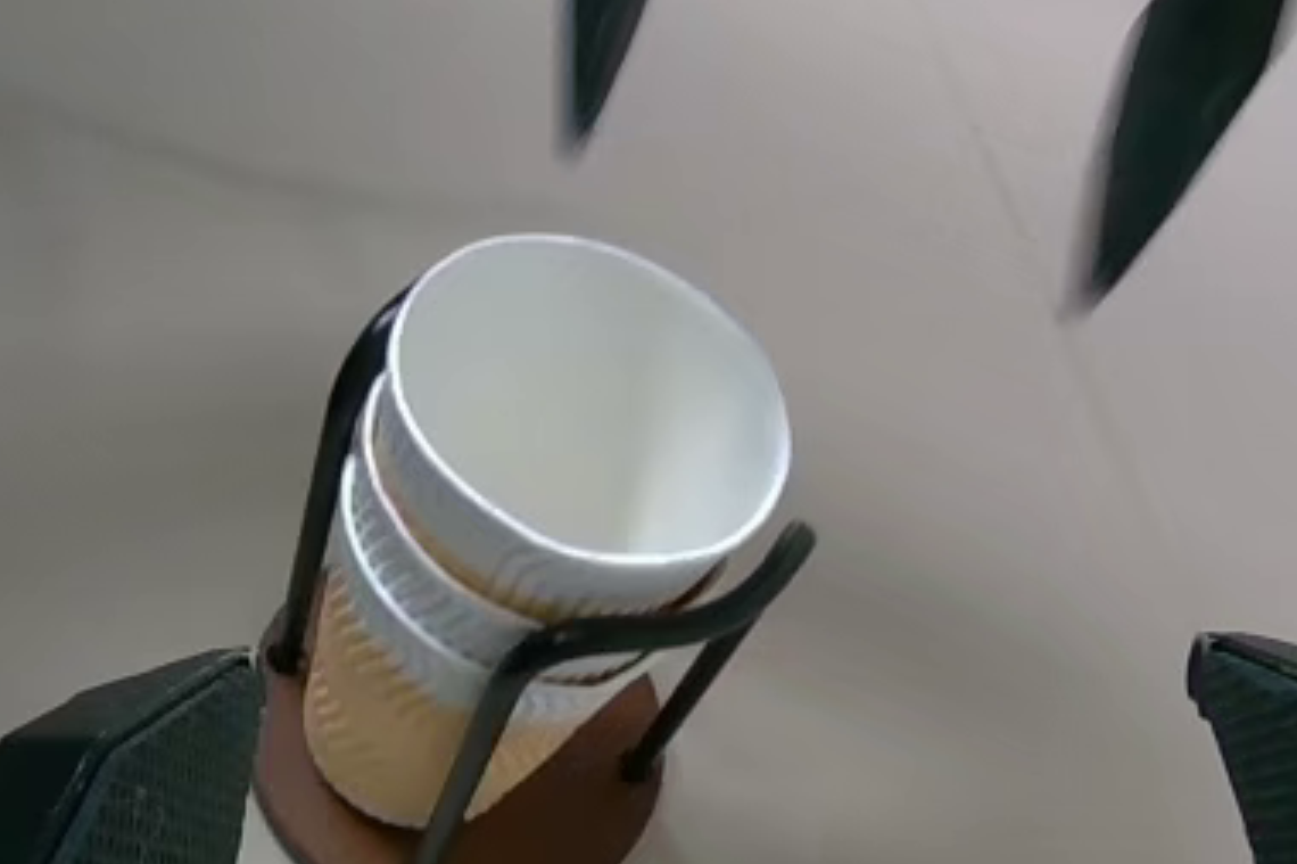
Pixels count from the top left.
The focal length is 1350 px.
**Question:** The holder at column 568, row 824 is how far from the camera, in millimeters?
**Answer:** 316 millimeters

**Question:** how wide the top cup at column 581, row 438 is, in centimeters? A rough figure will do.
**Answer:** 7 centimeters

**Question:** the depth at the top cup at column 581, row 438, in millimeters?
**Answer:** 256 millimeters

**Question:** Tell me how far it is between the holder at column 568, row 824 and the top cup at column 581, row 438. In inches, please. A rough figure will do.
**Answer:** 4 inches

